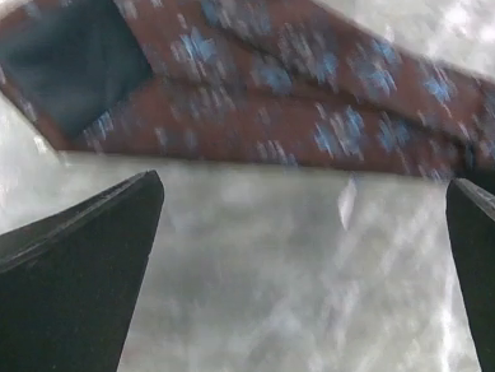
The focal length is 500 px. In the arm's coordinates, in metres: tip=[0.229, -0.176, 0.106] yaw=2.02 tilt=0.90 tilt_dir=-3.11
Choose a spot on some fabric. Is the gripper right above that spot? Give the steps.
Fabric: pixel (253, 74)
Spot straight below the gripper: (219, 151)
Error right in the picture ≈ 0.016 m
Error up in the picture ≈ 0.036 m
Picture right, in the arm's axes = (cos(yaw), sin(yaw)) = (cos(2.02), sin(2.02)) = (-0.434, 0.901)
Picture up, in the arm's axes = (-sin(yaw), cos(yaw)) = (-0.901, -0.434)
Move = error right × picture right + error up × picture up = 0.016 × (-0.434, 0.901) + 0.036 × (-0.901, -0.434) = (-0.039, -0.001) m
Target = tip + move = (0.229, -0.176) + (-0.039, -0.001) = (0.190, -0.177) m
Distance to move = √((-0.039)² + (-0.001)²) = 0.039 m
Lined up (within 0.02 m)? 0.039 ≥ 0.02, so no
